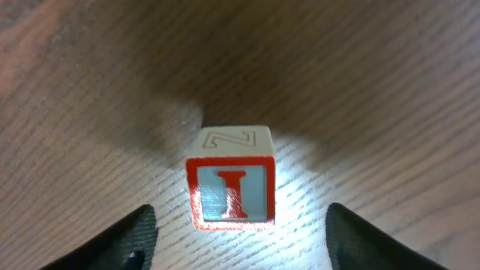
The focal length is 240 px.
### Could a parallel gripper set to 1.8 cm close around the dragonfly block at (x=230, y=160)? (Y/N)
N

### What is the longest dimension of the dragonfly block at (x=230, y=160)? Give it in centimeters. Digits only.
4.0

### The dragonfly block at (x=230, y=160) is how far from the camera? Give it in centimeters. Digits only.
7.7

